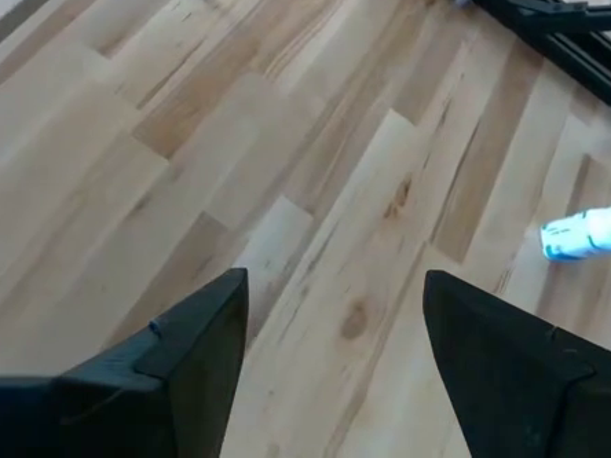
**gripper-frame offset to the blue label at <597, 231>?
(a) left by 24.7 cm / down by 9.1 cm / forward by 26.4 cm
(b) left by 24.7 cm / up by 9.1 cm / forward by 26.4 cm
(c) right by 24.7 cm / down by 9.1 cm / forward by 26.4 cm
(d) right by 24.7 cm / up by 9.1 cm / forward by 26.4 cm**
c

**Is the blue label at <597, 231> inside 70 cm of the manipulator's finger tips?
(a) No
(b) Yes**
b

